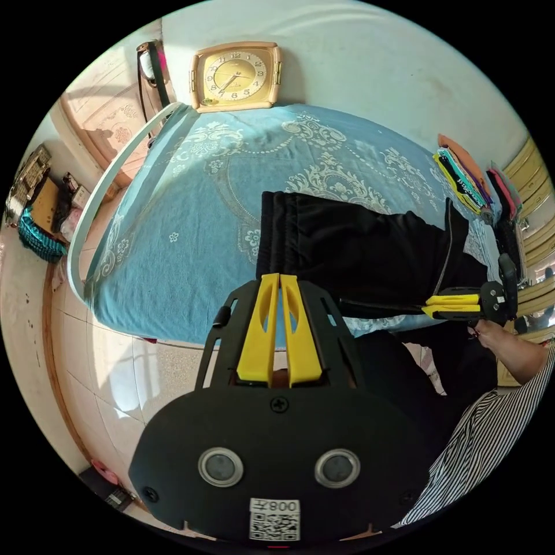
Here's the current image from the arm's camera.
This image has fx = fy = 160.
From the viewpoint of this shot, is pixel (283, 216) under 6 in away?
No.
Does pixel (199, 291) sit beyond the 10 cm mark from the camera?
Yes.
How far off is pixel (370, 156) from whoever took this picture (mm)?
Approximately 449 mm.
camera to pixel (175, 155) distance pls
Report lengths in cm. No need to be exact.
About 38 cm.
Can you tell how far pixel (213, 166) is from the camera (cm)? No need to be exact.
I'd estimate 37 cm.
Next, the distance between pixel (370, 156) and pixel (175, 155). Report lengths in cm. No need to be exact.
That's roughly 70 cm.
